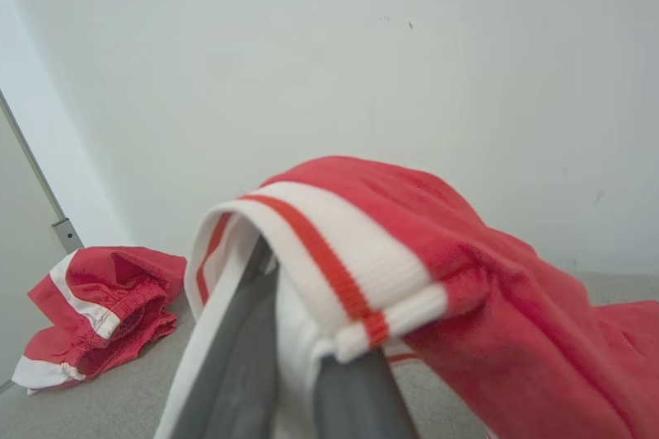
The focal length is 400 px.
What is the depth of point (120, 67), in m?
0.859
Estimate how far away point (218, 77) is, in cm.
71.8
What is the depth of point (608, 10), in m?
0.394
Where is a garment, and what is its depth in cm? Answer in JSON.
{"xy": [104, 294], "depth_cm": 41.0}
